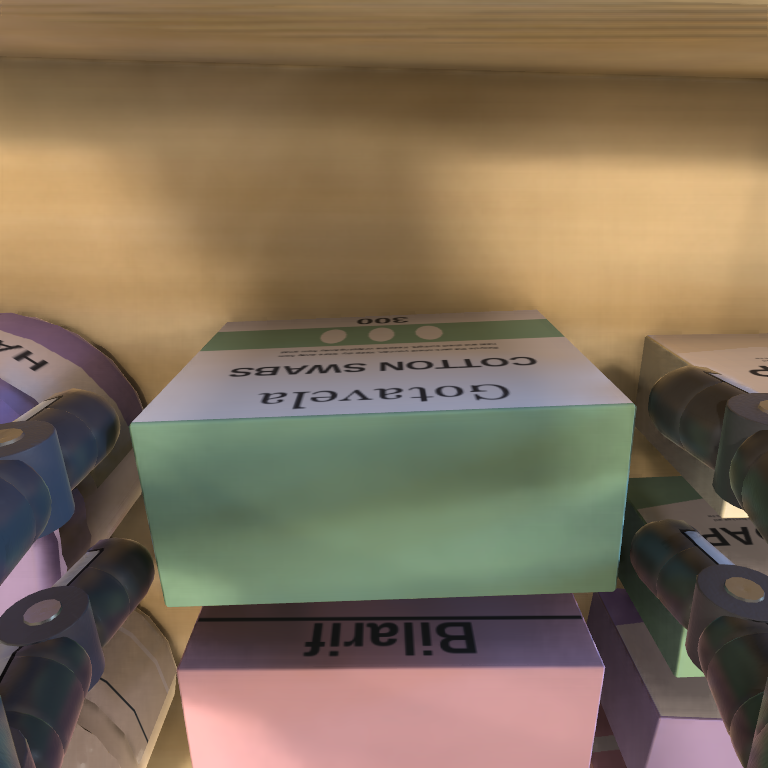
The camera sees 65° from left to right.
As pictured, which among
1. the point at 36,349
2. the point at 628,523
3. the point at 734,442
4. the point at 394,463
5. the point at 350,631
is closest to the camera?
the point at 734,442

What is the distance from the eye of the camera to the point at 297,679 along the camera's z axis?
141 millimetres

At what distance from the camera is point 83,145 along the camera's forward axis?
0.175 m

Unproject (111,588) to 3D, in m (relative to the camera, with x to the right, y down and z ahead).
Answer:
(-0.057, 0.043, 0.126)

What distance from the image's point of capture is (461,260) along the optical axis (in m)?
0.187

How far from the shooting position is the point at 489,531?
0.128 m

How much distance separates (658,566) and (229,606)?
0.106 meters

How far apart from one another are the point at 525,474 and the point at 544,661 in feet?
0.168

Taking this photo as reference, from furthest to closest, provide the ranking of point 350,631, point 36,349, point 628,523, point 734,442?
1. point 628,523
2. point 36,349
3. point 350,631
4. point 734,442

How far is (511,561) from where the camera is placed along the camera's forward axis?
130mm

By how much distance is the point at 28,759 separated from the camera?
87 millimetres

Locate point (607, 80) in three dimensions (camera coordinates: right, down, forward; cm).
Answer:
(6.3, -8.5, 17.0)

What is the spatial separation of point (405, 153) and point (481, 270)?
0.137 ft

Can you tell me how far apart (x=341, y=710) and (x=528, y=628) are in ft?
0.164

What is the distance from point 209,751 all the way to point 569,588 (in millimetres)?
97

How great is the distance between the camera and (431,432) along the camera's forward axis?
12.0cm

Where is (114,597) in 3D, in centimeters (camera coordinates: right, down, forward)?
(-5.6, 4.4, 12.6)

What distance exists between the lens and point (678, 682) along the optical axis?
18.8cm

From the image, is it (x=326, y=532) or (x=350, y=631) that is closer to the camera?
(x=326, y=532)

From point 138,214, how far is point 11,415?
71mm

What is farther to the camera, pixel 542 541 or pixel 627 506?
pixel 627 506

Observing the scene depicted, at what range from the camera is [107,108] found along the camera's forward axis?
0.172 m

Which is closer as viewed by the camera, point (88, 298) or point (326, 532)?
point (326, 532)
